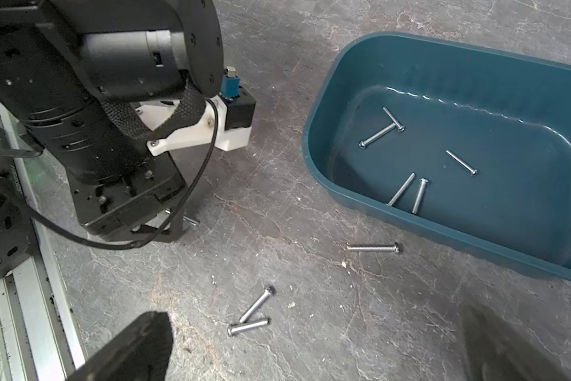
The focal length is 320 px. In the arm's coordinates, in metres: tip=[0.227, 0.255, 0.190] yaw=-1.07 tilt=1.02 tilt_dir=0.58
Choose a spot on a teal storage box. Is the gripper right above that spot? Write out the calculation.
Teal storage box: pixel (504, 252)
Spot straight below the gripper: (343, 351)
Gap right in the image ≈ 0.109 m
Gap up in the image ≈ 0.051 m
Image right, in the arm's axes = (cos(yaw), sin(yaw)) = (cos(-1.07), sin(-1.07)) = (0.480, -0.877)
Image up, in the arm's axes = (-sin(yaw), cos(yaw)) = (0.877, 0.480)
Move = gap right · image right + gap up · image up = 0.109 · (0.480, -0.877) + 0.051 · (0.877, 0.480) = (0.097, -0.071) m
New position = tip + move = (0.227, 0.255) + (0.097, -0.071) = (0.324, 0.184) m
Distance to move = √(0.097² + (-0.071)²) = 0.120 m
Lined up (within 0.02 m)? 0.120 ≥ 0.02, so no
